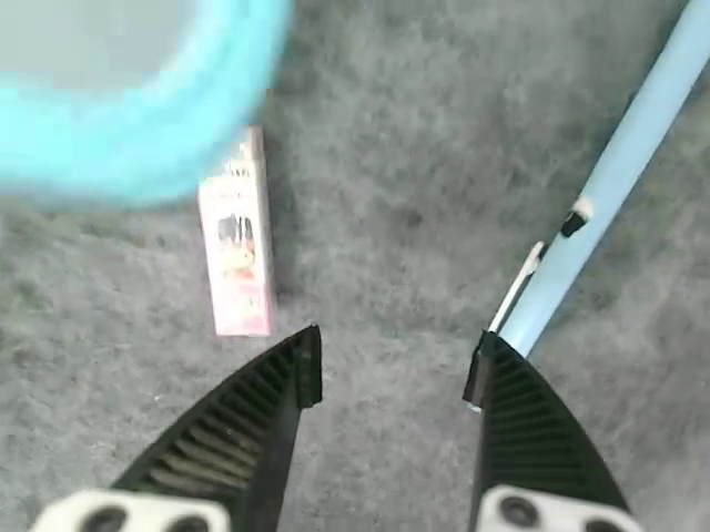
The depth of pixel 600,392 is 17.1 cm.
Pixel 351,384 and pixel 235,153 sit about 8.7 cm from each other.
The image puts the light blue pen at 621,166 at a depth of 13.7 cm.
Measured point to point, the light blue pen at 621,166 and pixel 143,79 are 13.2 cm apart.
